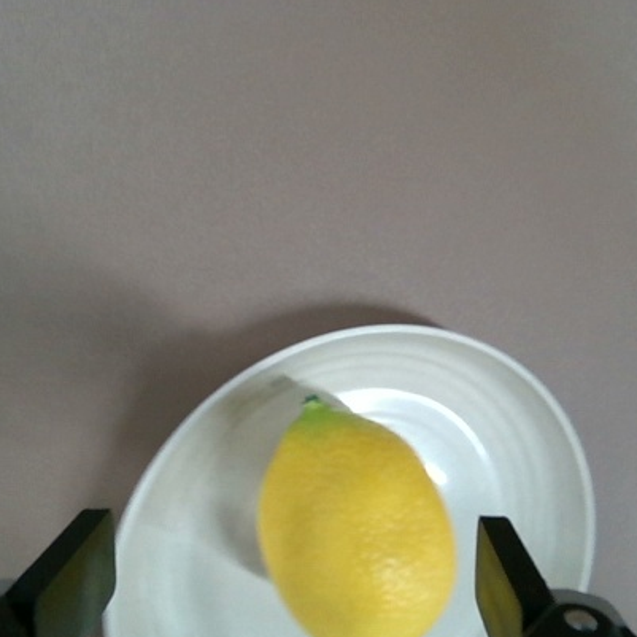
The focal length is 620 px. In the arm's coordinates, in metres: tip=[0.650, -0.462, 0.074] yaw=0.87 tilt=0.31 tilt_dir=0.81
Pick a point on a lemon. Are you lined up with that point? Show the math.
Lemon: at (353, 523)
Where the gripper would land: (275, 506)
Offset right in the picture ≈ 0.019 m
Offset up in the picture ≈ -0.001 m
Picture right, in the arm's axes = (cos(yaw), sin(yaw)) = (cos(0.87), sin(0.87)) = (0.645, 0.764)
Picture up, in the arm's axes = (-sin(yaw), cos(yaw)) = (-0.764, 0.645)
Move = offset right · picture right + offset up · picture up = 0.019 · (0.645, 0.764) + (-0.001) · (-0.764, 0.645) = (0.013, 0.014) m
New position = tip + move = (0.650, -0.462) + (0.013, 0.014) = (0.663, -0.448) m
Distance to move = √(0.013² + 0.014²) = 0.019 m
Lined up (within 0.02 m)? 0.019 < 0.02, so yes
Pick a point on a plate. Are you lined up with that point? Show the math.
Plate: at (197, 615)
Where the gripper would land: (275, 506)
Offset right in the picture ≈ -0.022 m
Offset up in the picture ≈ -0.056 m
Picture right, in the arm's axes = (cos(yaw), sin(yaw)) = (cos(0.87), sin(0.87)) = (0.645, 0.764)
Picture up, in the arm's axes = (-sin(yaw), cos(yaw)) = (-0.764, 0.645)
Move = offset right · picture right + offset up · picture up = -0.022 · (0.645, 0.764) + (-0.056) · (-0.764, 0.645) = (0.029, -0.053) m
New position = tip + move = (0.650, -0.462) + (0.029, -0.053) = (0.679, -0.515) m
Distance to move = √(0.029² + (-0.053)²) = 0.060 m
Lined up (within 0.02 m)? 0.060 ≥ 0.02, so no
